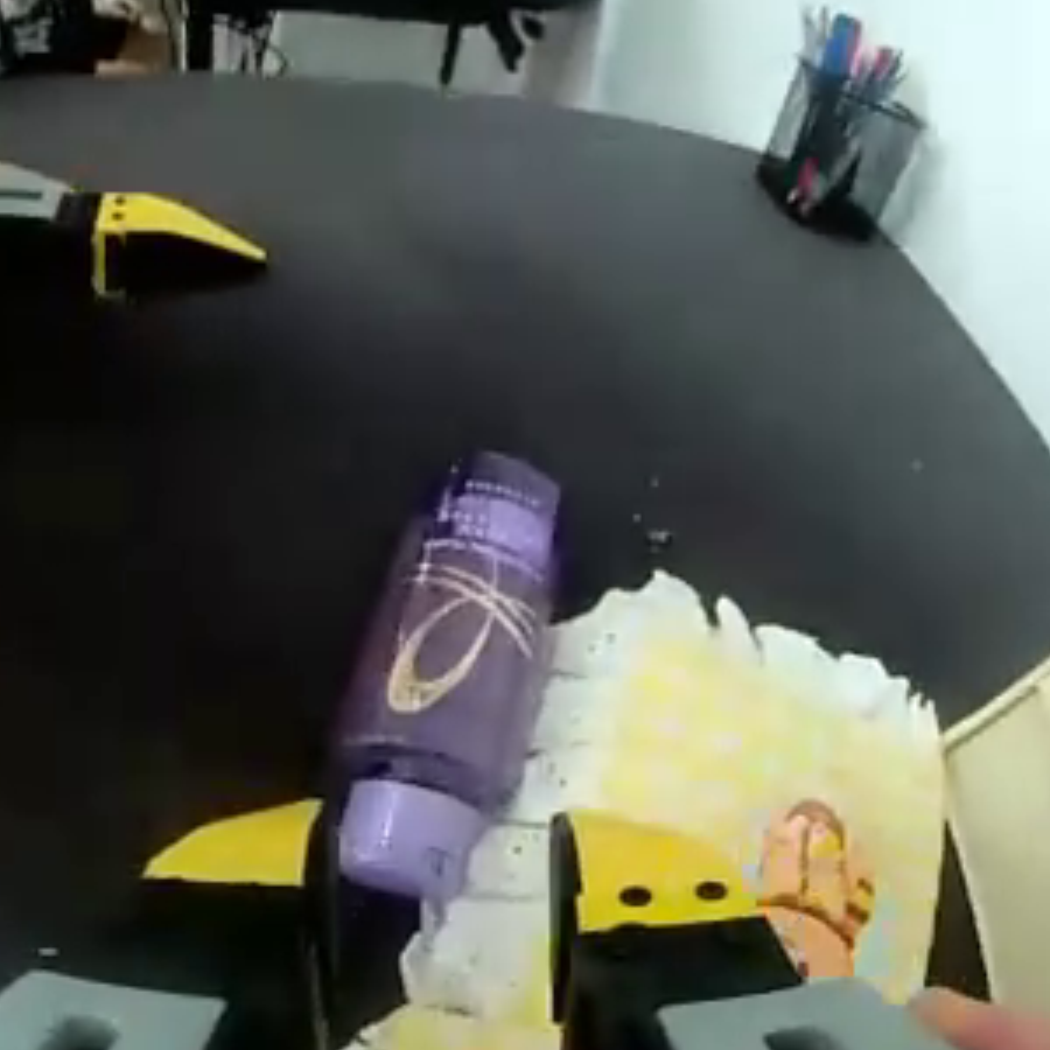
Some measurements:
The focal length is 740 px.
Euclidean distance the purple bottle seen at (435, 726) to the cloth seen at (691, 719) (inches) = 2.4
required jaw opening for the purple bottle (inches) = 1.6
